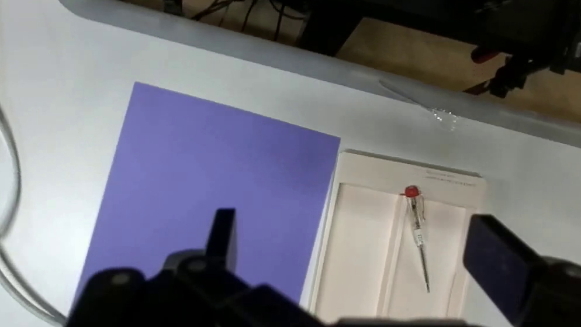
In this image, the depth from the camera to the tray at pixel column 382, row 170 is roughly 51 cm.
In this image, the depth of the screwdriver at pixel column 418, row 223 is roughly 52 cm.
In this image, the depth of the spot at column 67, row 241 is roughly 49 cm.
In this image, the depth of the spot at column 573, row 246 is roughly 57 cm.
